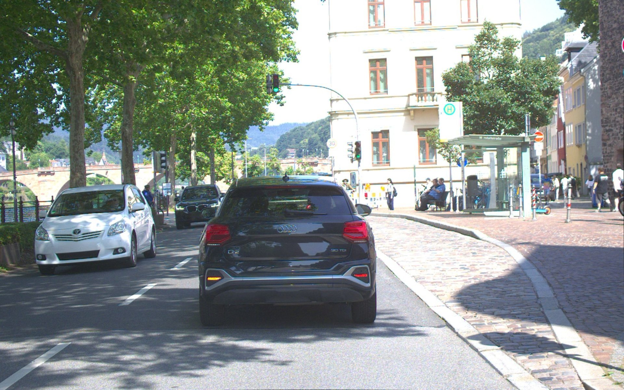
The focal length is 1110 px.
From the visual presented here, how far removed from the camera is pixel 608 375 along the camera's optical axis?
7.94m

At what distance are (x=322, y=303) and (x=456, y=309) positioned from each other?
98.9 inches

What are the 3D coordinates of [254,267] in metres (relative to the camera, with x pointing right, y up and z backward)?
(-0.52, -0.71, -10.44)

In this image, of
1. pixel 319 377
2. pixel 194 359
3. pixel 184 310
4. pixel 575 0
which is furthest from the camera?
pixel 575 0

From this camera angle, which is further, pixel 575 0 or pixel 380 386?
pixel 575 0

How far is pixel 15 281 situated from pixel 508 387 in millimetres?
13218

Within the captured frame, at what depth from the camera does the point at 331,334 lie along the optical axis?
10.7m

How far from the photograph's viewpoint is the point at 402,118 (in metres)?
64.7

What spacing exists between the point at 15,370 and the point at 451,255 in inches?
444

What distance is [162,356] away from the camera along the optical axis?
31.0ft

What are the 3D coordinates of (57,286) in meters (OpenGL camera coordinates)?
(-3.99, -1.49, -17.55)

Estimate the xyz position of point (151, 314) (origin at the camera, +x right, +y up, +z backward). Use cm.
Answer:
(-178, -138, -1251)

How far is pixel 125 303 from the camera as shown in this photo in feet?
44.9

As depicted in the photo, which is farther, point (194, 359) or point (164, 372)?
point (194, 359)

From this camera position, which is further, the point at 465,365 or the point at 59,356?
the point at 59,356

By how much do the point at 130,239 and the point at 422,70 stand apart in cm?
4574

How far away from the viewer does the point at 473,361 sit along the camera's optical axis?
901cm

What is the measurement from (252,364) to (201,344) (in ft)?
3.89

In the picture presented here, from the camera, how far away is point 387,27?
64744 millimetres

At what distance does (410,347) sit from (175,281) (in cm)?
750

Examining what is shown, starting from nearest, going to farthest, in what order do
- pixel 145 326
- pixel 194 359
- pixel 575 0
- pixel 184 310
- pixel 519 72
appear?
pixel 194 359 < pixel 145 326 < pixel 184 310 < pixel 519 72 < pixel 575 0

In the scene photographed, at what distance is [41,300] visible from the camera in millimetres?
15195

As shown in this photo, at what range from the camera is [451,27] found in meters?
64.2
